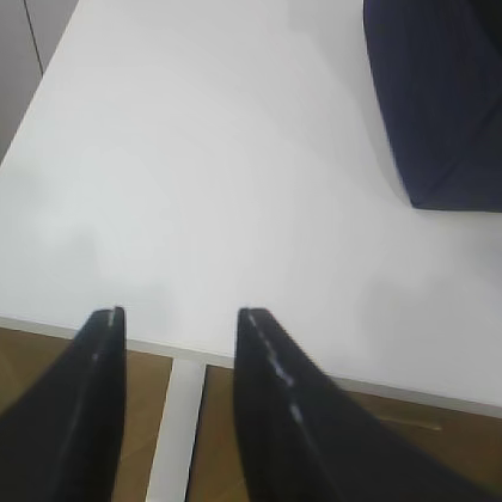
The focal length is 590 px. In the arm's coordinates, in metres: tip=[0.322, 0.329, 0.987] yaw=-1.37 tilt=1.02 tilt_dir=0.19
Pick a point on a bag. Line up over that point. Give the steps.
Bag: at (464, 84)
Where the gripper would land: below the picture
Offset right in the picture ≈ 0.154 m
Offset up in the picture ≈ 0.195 m
Picture right, in the arm's axes = (cos(yaw), sin(yaw)) = (cos(-1.37), sin(-1.37)) = (0.199, -0.980)
Picture up, in the arm's axes = (-sin(yaw), cos(yaw)) = (0.980, 0.199)
Move = offset right × picture right + offset up × picture up = 0.154 × (0.199, -0.980) + 0.195 × (0.980, 0.199) = (0.222, -0.112) m
New position = tip + move = (0.322, 0.329) + (0.222, -0.112) = (0.544, 0.217) m
Length of the move = √(0.222² + (-0.112)²) = 0.249 m
Lined up before the move (within 0.02 m)? 0.249 ≥ 0.02, so no
